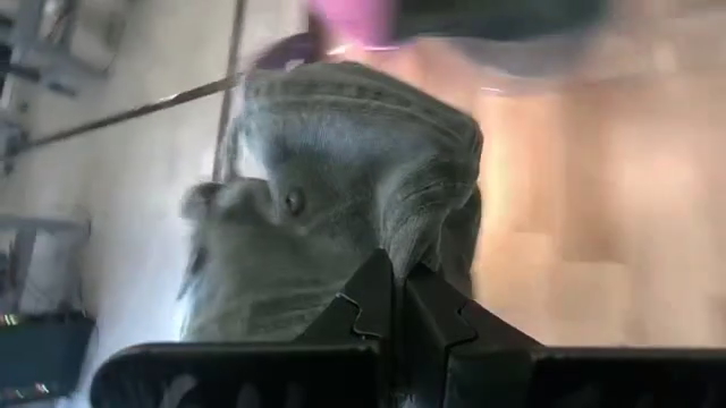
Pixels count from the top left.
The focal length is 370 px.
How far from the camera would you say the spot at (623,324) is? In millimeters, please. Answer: about 253 millimeters
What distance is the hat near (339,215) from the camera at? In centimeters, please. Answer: about 13.6 centimeters
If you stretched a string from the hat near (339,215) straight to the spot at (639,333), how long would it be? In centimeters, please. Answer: about 24.1 centimeters
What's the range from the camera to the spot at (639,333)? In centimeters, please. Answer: about 24.8 centimeters
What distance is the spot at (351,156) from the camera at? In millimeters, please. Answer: about 128 millimeters
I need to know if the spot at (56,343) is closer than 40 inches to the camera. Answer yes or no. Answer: no
